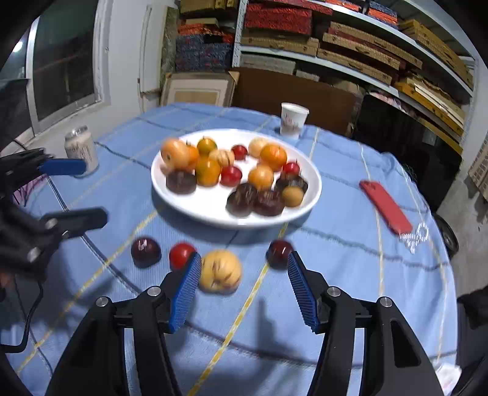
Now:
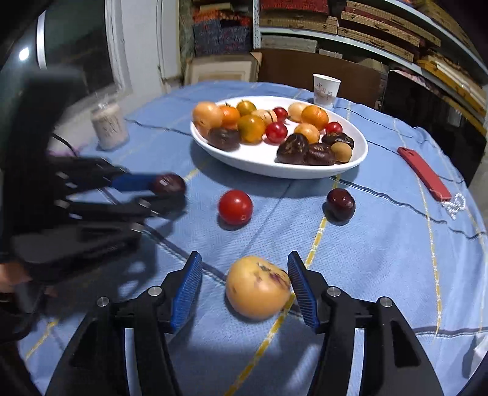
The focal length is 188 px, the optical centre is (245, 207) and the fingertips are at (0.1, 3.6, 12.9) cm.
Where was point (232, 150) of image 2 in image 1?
[188, 193]
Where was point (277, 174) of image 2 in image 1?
[223, 225]
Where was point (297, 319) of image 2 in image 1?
[234, 353]
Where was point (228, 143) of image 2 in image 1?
[185, 186]
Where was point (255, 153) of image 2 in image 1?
[208, 197]
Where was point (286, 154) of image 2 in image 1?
[235, 203]
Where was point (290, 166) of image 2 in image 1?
[235, 218]
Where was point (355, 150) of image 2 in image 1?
[308, 193]
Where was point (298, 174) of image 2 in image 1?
[242, 226]
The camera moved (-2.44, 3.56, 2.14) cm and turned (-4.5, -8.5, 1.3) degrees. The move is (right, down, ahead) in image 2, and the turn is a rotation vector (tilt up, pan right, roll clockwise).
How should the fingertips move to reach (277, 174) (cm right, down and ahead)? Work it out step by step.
Match in image 1: (223, 225)
Lens distortion: small
With the camera's turn undone = (223, 225) rotated by (4.5, 8.5, -1.3) degrees = (251, 210)
Disparity in y = 210 - 174 = 36 px
Pixels from centre = 210 - 207 = 3 px
Depth = (focal length · move down - pixels from centre · move ahead) / disparity = (188 · 3.56 - 3 · 2.14) / 36 = (669.28 - 6.42) / 36 = 662.86 / 36 = 18.4 cm
Right of the camera ≈ 3.2 cm
Down from the camera ≈ -3.4 cm
From the fingertips = (right, down, depth) - fingertips = (3.2, -3.4, 18.4) - (0.1, 3.6, 12.9) = (3.1, -7.0, 5.5) cm
Is that point where the fingertips would close? no
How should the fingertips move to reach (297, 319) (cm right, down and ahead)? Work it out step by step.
Match in image 1: (234, 353)
Lens distortion: too large to triangulate
Depth ≈ 11.2 cm
Right of the camera ≈ 3.7 cm
Down from the camera ≈ 7.9 cm
From the fingertips = (right, down, depth) - fingertips = (3.7, 7.9, 11.2) - (0.1, 3.6, 12.9) = (3.6, 4.3, -1.7) cm
Is that point where the fingertips would close? no
